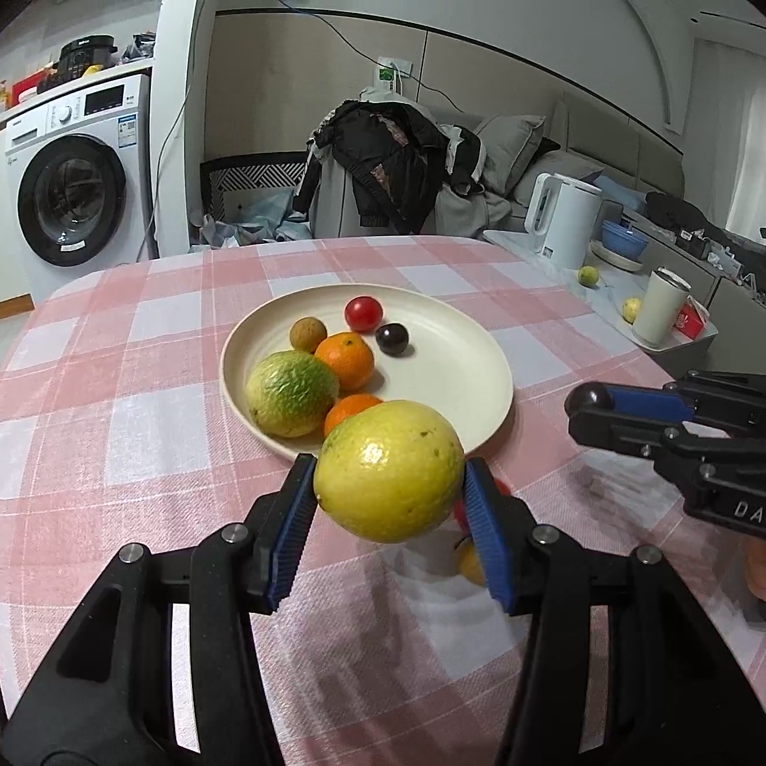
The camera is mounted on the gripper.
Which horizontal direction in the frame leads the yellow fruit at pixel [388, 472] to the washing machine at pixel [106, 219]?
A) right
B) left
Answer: B
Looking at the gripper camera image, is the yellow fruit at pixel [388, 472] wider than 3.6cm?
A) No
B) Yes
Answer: B
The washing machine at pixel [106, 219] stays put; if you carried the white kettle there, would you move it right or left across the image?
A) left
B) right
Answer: A
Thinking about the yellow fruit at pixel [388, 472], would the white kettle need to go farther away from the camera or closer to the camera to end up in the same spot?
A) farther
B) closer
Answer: B
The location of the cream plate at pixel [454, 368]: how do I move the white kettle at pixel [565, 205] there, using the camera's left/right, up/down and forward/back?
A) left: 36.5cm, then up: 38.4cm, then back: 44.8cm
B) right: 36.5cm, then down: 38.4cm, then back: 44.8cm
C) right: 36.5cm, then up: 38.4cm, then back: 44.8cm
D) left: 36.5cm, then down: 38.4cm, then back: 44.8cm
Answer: D
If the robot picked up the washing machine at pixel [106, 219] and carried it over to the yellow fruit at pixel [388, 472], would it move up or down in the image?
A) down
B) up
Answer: A
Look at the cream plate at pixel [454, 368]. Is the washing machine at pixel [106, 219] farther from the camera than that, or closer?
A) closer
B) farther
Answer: B
